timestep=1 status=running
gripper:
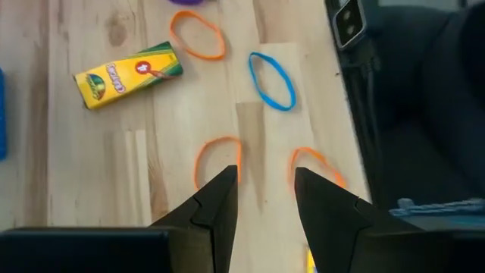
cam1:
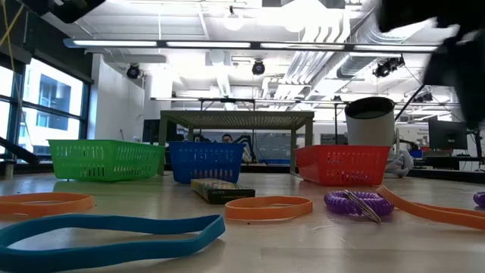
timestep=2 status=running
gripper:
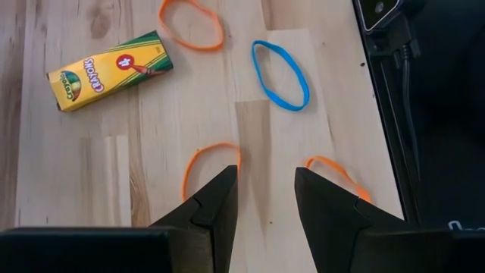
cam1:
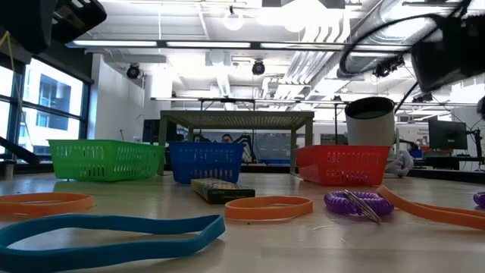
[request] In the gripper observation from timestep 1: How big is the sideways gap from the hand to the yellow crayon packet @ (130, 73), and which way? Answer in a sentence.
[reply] The horizontal offset in the image from the tool tip to the yellow crayon packet @ (130, 73) is 12.4cm to the left.
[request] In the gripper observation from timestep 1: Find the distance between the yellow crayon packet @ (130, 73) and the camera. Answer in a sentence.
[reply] The scene depth at the yellow crayon packet @ (130, 73) is 24.2cm.
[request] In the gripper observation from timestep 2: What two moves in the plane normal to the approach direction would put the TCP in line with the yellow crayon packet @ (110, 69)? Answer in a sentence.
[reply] For the TCP to aim directly at the yellow crayon packet @ (110, 69), the required in-plane correction is 12.4cm to the left and 3.9cm up.
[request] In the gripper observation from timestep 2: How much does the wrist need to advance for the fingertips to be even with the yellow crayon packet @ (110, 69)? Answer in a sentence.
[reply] The gripper's remaining advance to be level with the yellow crayon packet @ (110, 69) is 11.6cm.
